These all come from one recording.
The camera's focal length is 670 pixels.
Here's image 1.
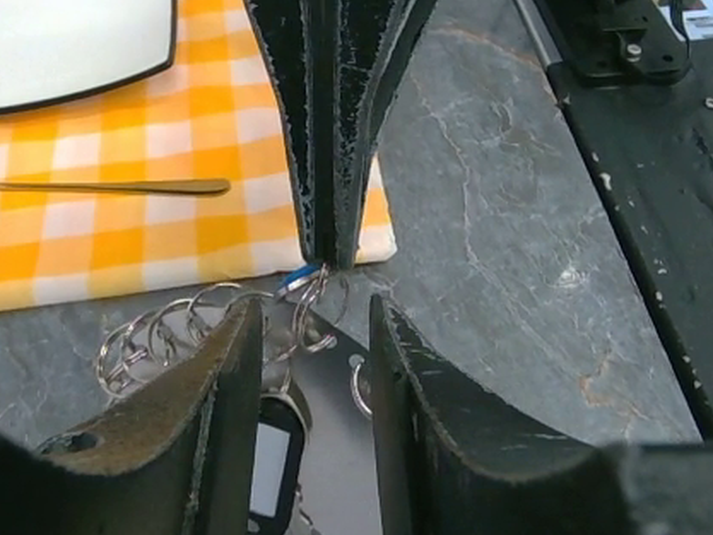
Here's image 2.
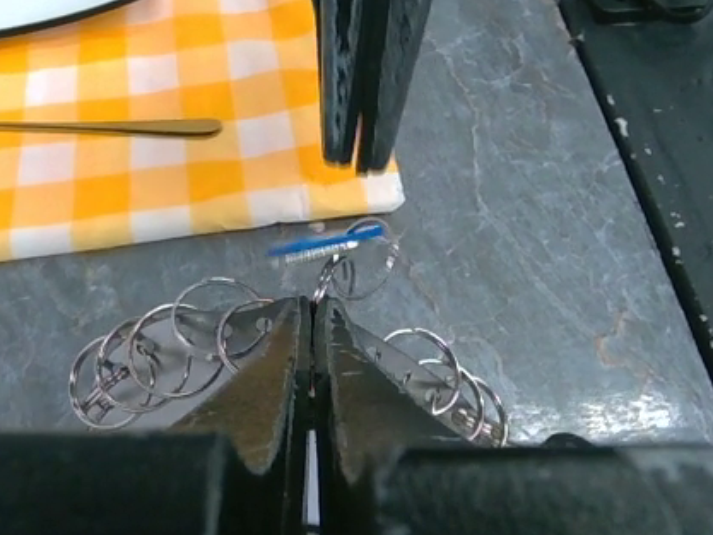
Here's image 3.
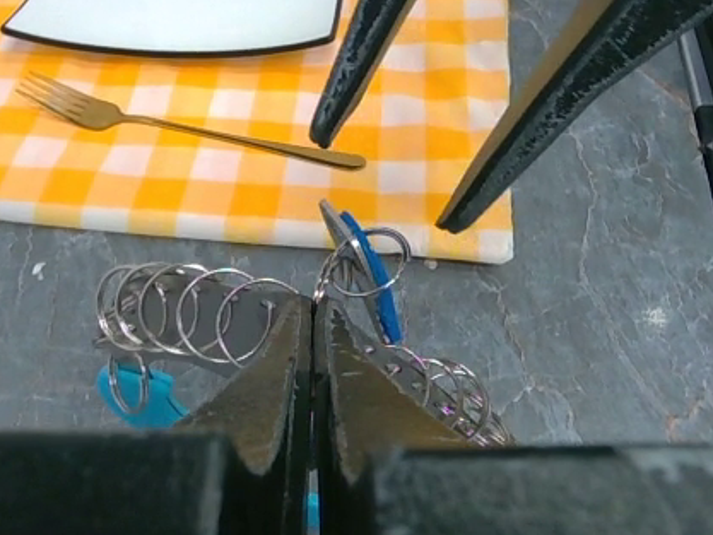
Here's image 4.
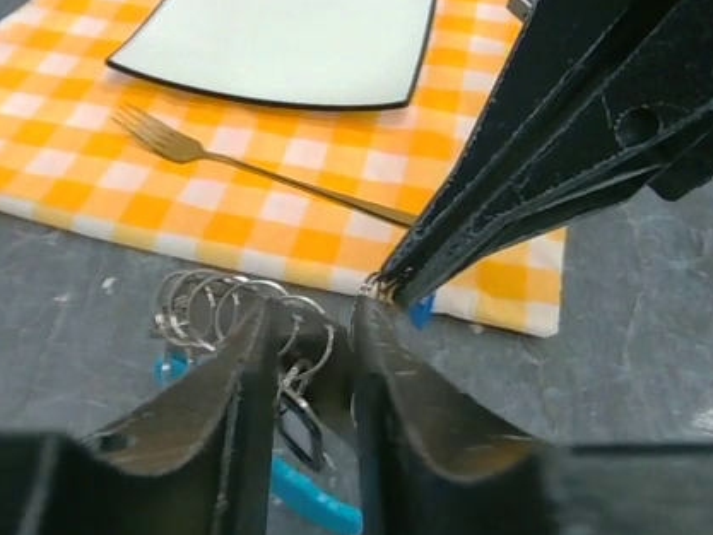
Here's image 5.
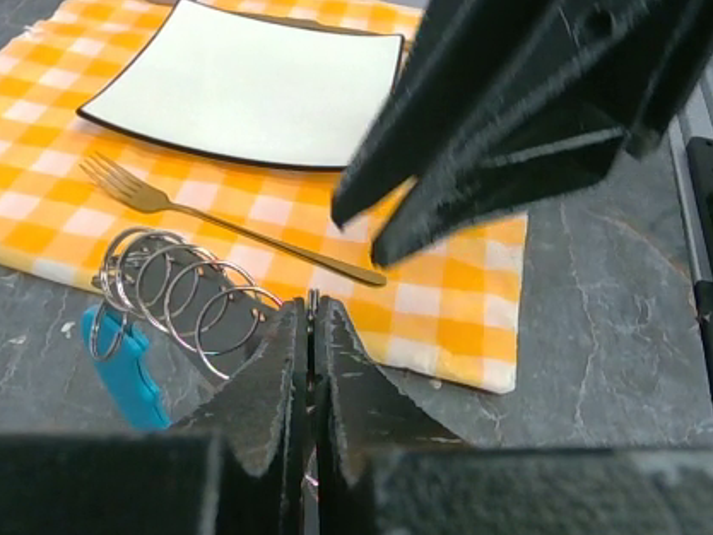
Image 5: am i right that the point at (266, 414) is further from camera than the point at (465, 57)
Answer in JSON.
{"result": false}
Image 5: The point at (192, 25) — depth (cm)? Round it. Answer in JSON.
{"result_cm": 58}
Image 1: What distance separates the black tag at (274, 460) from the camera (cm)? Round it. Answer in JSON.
{"result_cm": 18}
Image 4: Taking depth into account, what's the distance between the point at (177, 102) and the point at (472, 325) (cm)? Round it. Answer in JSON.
{"result_cm": 25}
